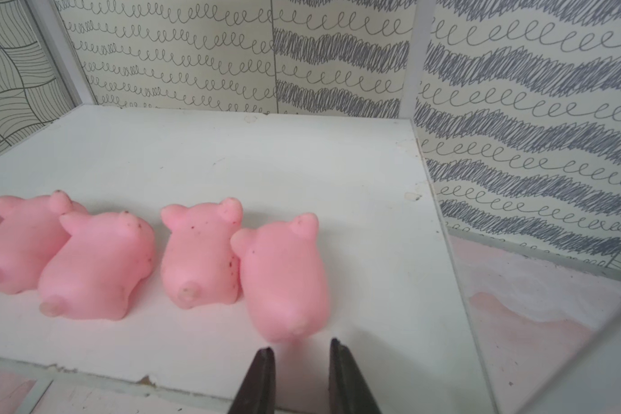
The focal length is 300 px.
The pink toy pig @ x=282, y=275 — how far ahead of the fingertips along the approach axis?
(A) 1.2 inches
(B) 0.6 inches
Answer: (B)
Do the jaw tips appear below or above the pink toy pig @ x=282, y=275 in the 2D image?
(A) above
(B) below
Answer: (B)
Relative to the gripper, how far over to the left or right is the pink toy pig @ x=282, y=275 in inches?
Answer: left: 0.2 inches
